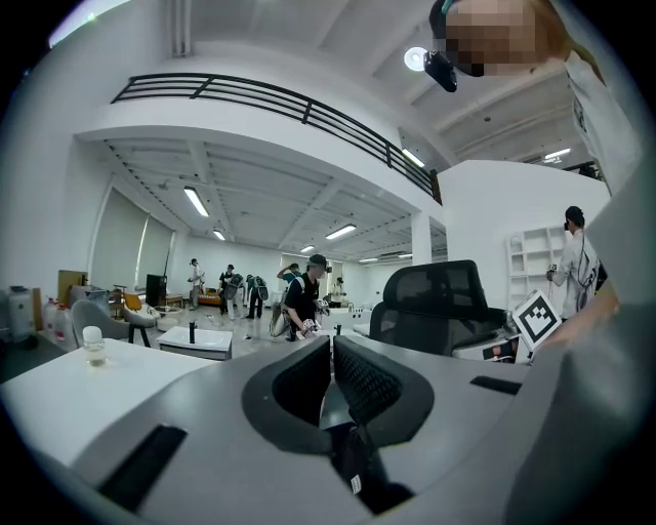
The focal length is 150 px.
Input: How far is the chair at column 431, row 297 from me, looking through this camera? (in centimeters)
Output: The depth is 42.5 centimeters.
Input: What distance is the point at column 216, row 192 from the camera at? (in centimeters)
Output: Approximately 240.3 centimeters.
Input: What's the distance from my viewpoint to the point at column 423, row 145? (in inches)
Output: It's about 131.4 inches away.
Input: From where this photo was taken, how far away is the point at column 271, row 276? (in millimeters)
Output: Close to 5555 millimeters.
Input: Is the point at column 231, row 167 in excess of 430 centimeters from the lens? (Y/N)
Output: N
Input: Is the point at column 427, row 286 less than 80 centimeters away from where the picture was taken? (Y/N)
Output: Y
